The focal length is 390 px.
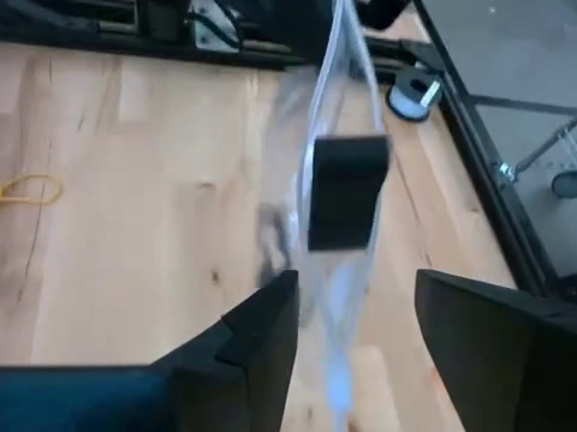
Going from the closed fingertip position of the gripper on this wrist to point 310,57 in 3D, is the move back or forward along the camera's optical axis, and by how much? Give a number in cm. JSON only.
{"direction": "forward", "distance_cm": 3.9}

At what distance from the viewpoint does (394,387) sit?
0.325m

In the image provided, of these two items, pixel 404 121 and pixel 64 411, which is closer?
pixel 64 411

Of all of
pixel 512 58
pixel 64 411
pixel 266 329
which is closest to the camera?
pixel 64 411

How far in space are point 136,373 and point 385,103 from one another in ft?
1.723

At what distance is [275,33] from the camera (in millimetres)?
155

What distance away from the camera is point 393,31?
58.7cm

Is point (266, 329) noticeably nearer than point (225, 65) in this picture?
Yes

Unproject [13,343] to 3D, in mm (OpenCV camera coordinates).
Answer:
(-191, 89, 285)

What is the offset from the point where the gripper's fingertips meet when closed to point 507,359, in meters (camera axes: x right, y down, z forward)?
(0.018, 0.005, -0.046)

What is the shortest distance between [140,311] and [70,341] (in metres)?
0.049

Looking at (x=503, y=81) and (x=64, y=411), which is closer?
(x=64, y=411)

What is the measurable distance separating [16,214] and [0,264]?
0.145 ft

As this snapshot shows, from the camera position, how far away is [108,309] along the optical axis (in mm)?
309

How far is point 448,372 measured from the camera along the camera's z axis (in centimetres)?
8.3

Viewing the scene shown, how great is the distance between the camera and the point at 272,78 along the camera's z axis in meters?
0.485

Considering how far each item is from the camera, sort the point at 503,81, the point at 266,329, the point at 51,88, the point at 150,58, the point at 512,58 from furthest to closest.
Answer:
the point at 512,58 > the point at 503,81 > the point at 150,58 > the point at 51,88 > the point at 266,329

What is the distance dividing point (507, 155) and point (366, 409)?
1703 mm

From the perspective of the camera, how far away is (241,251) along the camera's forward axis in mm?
358

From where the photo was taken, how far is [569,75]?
2.194m

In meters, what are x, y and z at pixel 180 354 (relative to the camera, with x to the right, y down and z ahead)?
(-0.016, 0.021, 0.061)

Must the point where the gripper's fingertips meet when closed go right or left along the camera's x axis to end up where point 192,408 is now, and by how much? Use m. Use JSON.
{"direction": "left", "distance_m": 0.028}

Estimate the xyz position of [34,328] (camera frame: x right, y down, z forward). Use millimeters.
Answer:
(-182, 81, 292)

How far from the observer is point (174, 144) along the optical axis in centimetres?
40.1

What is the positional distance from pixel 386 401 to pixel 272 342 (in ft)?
0.962

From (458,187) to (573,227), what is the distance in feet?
4.648

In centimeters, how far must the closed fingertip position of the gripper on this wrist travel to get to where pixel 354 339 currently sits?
25.0
